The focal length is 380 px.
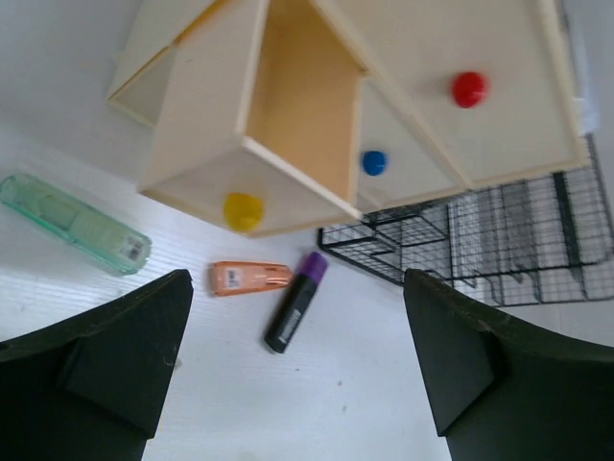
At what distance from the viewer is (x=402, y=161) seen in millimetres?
282

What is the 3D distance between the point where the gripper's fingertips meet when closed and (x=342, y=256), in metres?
0.285

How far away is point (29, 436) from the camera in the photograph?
0.218 ft

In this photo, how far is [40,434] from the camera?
68 millimetres

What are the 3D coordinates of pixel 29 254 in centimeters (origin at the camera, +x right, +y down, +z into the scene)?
(-15.3, 1.0, 20.3)

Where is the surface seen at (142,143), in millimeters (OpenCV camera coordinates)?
(-119, -66, 266)

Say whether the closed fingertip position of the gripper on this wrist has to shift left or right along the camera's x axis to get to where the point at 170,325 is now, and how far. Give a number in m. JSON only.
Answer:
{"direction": "left", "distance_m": 0.041}

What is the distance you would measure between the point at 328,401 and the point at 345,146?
28.1 cm

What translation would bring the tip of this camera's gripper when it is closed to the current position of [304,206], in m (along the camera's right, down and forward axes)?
(0.004, -0.029, 0.021)

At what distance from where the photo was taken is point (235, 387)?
29.3 cm

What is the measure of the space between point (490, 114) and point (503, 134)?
0.024 metres

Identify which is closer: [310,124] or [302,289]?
[310,124]

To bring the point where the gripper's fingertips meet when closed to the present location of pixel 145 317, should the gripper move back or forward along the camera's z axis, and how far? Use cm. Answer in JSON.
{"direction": "back", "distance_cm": 4.1}

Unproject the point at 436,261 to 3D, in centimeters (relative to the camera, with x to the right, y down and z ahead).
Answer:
(22.5, 4.6, 66.3)

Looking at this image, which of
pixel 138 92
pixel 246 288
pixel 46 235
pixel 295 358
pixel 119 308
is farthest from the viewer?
pixel 295 358

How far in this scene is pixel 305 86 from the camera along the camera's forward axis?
0.741ft

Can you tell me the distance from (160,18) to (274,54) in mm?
72

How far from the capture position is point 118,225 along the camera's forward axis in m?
0.231

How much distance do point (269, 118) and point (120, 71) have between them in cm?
10.7

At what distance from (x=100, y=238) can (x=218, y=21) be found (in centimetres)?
13.9

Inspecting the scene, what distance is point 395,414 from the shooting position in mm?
472

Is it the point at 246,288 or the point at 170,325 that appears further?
the point at 246,288

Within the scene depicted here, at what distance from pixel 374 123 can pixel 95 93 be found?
18.5cm

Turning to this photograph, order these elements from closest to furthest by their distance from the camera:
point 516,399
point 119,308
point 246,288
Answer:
point 516,399 < point 119,308 < point 246,288

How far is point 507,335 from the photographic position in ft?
0.258

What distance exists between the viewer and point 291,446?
1.073 feet

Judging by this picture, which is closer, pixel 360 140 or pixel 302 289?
pixel 360 140
